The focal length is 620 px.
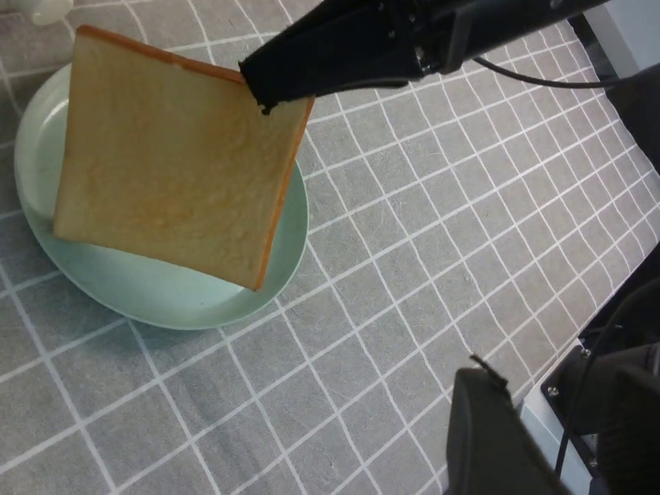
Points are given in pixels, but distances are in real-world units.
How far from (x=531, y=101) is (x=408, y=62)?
19.29 inches

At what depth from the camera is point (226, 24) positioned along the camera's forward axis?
46.8 centimetres

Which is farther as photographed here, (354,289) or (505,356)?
(505,356)

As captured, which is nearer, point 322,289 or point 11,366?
point 11,366

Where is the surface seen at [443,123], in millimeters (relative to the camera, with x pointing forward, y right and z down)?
(592, 107, -117)

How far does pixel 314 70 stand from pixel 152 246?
0.436ft

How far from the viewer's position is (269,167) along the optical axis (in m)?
0.31

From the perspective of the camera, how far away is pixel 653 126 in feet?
2.77

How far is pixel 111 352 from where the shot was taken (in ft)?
1.12

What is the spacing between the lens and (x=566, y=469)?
0.53 metres

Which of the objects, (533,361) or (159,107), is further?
(533,361)

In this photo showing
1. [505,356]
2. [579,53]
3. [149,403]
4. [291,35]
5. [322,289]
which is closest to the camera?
[291,35]

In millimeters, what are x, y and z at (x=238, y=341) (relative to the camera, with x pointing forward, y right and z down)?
(393, -58, 60)

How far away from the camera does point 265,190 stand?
31.9 centimetres

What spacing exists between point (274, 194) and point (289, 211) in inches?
4.56

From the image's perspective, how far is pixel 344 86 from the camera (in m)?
0.27

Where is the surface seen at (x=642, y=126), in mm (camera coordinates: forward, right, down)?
(846, 415, -160)

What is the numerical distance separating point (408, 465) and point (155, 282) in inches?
8.61

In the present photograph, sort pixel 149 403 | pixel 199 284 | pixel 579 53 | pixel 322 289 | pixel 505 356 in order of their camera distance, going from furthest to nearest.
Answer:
pixel 579 53
pixel 505 356
pixel 322 289
pixel 199 284
pixel 149 403

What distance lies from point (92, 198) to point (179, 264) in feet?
0.19

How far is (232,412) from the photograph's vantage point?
0.37 meters

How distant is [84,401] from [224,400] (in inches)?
3.22

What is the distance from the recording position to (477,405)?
0.10 meters
